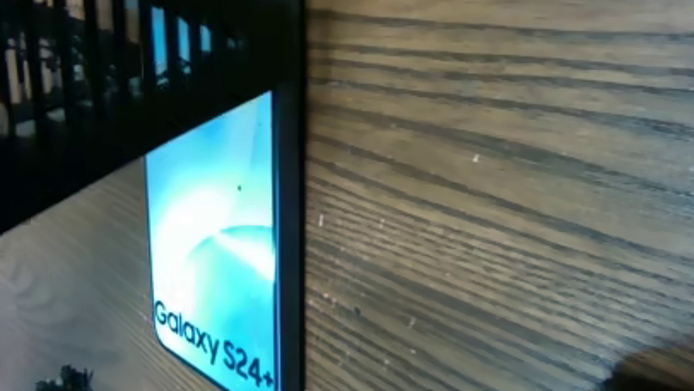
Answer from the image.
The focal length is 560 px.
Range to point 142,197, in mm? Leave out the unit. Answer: 212
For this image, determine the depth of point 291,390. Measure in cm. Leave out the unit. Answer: 15.3
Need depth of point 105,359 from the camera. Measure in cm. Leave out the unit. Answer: 25.9
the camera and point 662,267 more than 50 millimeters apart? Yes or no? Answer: Yes.
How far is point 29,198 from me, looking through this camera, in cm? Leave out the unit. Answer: 8.5
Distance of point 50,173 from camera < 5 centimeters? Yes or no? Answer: No.
